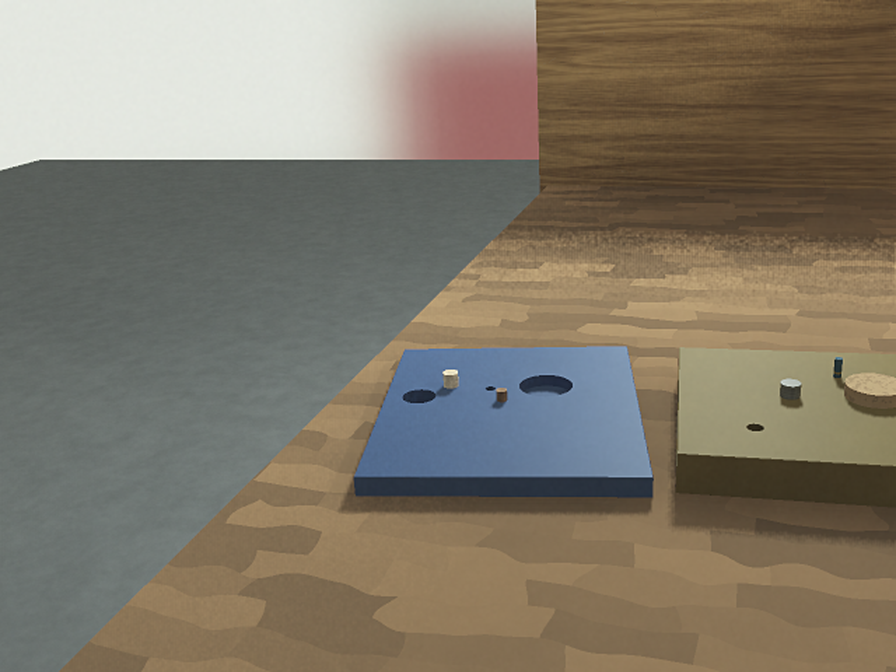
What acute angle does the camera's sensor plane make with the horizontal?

about 70°

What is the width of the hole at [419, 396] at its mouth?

about 0.023 m

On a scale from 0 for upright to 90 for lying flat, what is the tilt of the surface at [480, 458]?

about 90°

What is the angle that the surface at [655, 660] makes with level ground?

about 0°

